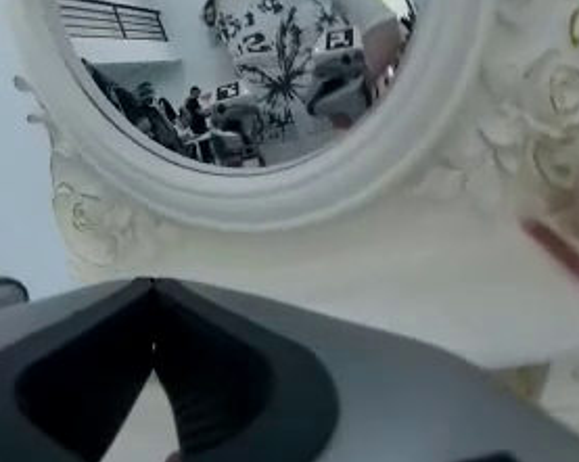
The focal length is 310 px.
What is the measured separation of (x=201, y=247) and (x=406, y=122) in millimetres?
236

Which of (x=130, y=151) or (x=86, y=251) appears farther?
(x=86, y=251)

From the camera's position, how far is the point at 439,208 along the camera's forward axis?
0.288 metres

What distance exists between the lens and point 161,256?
371 millimetres

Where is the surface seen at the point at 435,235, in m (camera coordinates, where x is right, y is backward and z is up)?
(0.128, -0.300, -0.008)

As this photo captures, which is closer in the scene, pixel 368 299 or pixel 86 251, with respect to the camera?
pixel 368 299

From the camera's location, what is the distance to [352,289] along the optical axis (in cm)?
31.5

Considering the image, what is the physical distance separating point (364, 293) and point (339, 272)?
0.103 feet

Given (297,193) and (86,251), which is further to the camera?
(86,251)

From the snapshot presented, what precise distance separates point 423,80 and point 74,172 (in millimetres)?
387

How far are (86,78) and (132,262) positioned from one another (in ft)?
0.834

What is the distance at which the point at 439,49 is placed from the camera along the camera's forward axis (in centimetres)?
22.2

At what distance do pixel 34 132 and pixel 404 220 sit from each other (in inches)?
18.97

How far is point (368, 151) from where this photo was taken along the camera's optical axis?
26.0 cm

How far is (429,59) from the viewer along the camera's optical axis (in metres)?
0.229

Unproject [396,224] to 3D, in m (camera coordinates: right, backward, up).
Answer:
(0.092, -0.299, 0.003)

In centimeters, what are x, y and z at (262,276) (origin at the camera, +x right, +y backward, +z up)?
(-2.7, -34.7, -4.7)

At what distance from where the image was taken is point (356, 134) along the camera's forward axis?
0.883ft

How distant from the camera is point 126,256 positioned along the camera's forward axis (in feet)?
1.249

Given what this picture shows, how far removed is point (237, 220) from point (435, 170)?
0.580ft

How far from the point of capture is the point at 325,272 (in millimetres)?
331
